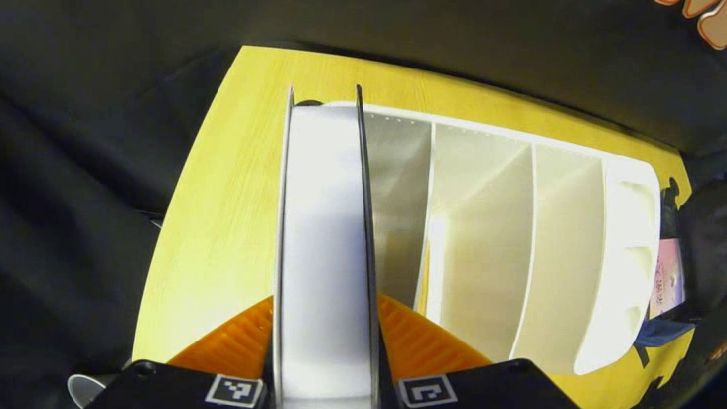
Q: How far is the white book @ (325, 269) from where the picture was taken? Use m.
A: 0.125 m
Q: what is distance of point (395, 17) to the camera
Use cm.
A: 29.3 cm
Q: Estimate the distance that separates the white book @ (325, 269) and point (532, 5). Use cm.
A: 34.0 cm
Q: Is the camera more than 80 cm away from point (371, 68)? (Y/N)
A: N
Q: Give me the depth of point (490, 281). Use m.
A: 0.260 m
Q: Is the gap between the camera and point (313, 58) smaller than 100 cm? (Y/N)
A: Y
